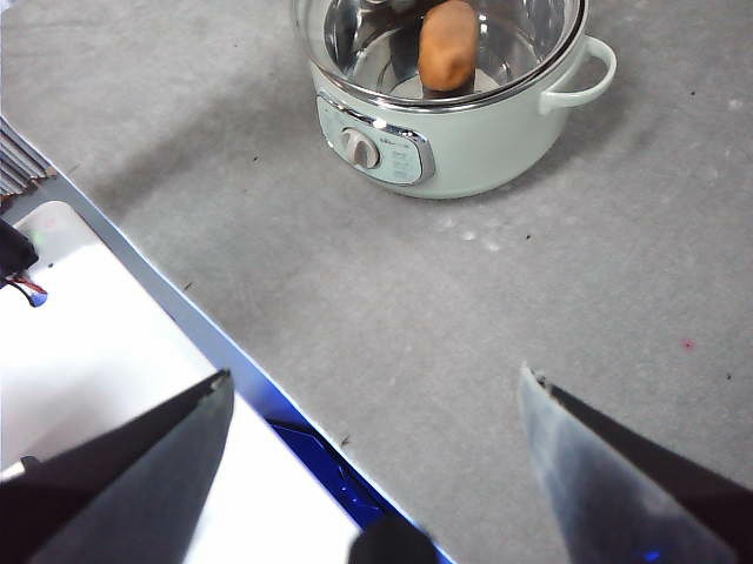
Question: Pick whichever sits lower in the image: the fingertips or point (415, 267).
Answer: The fingertips

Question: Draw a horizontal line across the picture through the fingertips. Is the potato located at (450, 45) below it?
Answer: No

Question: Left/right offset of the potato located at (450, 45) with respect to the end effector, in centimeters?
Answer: Right: 5.8 cm

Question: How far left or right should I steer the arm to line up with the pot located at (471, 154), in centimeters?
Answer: Right: 7.2 cm

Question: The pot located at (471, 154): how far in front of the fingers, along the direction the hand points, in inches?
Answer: Roughly 13.1 in

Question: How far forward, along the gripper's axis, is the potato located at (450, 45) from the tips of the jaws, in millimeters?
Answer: Roughly 399 mm

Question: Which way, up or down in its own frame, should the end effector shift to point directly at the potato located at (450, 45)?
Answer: Up

